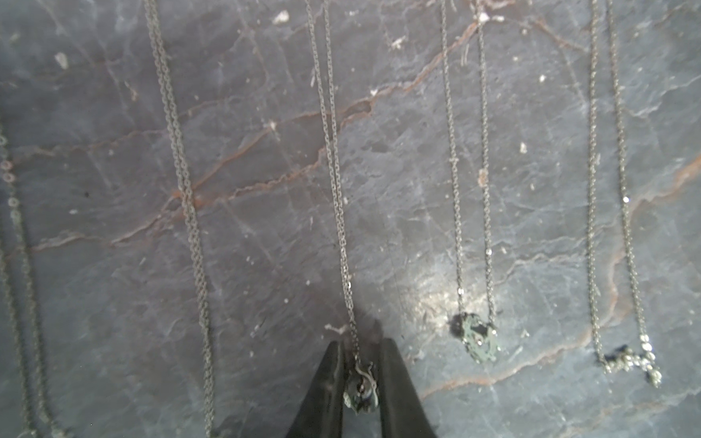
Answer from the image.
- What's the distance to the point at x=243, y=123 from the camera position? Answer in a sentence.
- Its depth is about 0.091 m.
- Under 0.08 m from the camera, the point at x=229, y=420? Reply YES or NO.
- NO.
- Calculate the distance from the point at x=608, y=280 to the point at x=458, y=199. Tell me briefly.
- Roughly 0.070 m.
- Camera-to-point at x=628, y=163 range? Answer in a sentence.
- The point at x=628, y=163 sits about 0.103 m away.
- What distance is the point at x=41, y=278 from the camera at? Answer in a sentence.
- It's roughly 0.089 m from the lens.
